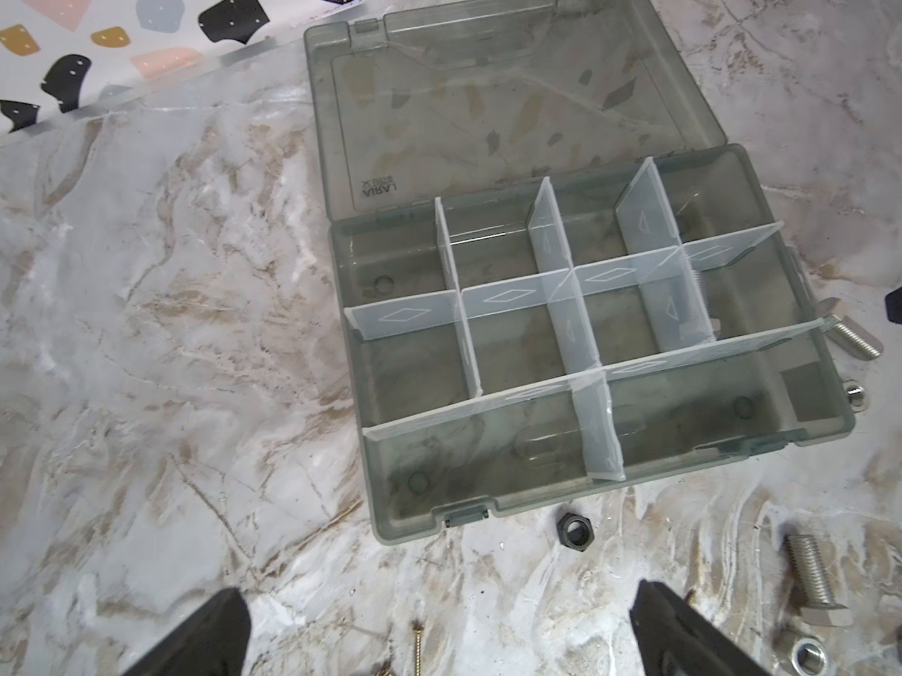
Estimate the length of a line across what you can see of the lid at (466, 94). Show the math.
Real span ≈ 31.0 cm
Opposite edges: (317, 124), (677, 54)
Span in pixels = √((677 - 317)² + (124 - 54)²) = 367 px
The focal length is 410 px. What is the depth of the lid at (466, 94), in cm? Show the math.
Depth = focal length × real span / span in pixels = 410 × 31.0 / 367 = 34.6 cm
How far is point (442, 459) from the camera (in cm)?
28.9
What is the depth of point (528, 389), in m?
0.249
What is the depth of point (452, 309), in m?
0.282
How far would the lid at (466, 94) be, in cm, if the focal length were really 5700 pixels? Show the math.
Depth = focal length × real span / span in pixels = 5700 × 31.0 / 367 = 481.5 cm
